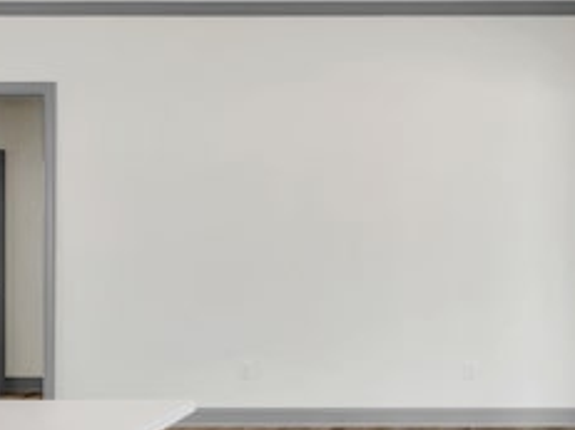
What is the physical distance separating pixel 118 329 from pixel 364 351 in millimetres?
1617

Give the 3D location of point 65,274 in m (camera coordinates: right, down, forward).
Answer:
(-1.37, 0.40, 5.67)

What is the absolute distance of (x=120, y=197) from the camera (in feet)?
18.4

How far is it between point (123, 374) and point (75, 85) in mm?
1910

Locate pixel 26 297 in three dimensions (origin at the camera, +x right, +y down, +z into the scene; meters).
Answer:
(-2.21, 0.75, 7.78)

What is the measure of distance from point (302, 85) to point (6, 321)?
386 cm

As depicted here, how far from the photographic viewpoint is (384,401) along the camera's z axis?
5.13m

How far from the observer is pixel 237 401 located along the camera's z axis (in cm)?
537

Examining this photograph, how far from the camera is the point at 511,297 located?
4.96 meters

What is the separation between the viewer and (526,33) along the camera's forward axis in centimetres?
499

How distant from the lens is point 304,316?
5.28 meters

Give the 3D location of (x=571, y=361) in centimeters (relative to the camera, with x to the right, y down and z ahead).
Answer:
(184, 96, 486)

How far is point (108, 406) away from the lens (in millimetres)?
1907

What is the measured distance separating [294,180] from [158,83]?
1099 mm

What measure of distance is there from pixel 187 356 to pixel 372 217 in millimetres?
1515

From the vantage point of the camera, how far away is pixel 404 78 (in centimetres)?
517

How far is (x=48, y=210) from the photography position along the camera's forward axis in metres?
5.67

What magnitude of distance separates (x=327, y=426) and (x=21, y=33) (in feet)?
10.7
